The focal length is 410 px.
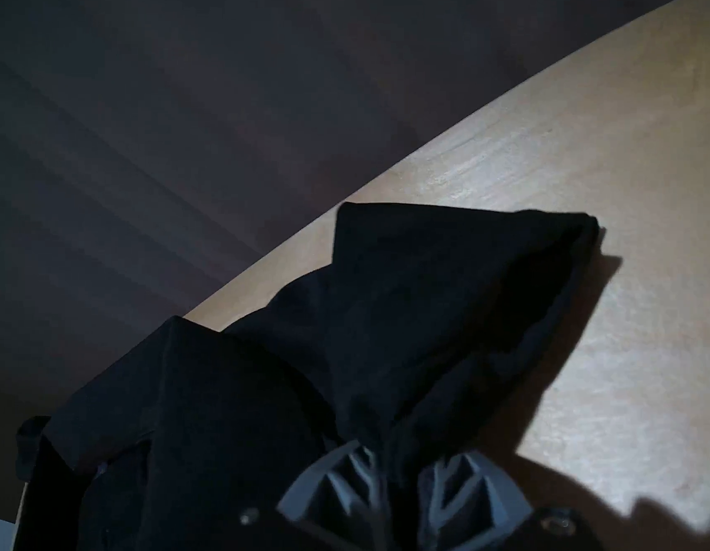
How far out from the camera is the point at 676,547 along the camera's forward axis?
6.6cm

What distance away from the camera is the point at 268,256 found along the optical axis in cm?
29.7

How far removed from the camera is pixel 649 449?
8.2 cm

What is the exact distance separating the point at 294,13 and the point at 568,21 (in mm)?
448

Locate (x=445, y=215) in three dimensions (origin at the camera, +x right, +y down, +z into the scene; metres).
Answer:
(0.032, -0.022, 0.147)

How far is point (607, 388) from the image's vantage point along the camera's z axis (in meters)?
0.097

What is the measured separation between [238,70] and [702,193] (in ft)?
2.550

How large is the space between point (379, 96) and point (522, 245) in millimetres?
712

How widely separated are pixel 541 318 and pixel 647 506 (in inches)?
2.15

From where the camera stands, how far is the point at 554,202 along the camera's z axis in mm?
145

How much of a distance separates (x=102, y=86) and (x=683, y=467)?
955 mm

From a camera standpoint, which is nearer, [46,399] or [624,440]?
[624,440]

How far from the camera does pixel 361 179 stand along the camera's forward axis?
88.2 cm

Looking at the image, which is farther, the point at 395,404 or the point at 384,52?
the point at 384,52

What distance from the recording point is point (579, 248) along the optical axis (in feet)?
0.377

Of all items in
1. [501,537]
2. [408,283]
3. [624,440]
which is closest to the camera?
[501,537]

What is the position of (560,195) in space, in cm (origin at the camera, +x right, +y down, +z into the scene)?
(7.6, -3.1, 14.5)

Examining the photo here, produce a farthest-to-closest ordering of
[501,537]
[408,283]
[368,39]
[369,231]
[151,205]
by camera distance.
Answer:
[151,205], [368,39], [369,231], [408,283], [501,537]

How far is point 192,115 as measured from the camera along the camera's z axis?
793 millimetres

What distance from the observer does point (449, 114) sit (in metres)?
0.769

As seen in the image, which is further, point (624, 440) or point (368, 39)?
point (368, 39)

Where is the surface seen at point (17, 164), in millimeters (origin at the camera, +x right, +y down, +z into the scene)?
(-753, -258, 848)

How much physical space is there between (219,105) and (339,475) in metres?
0.820
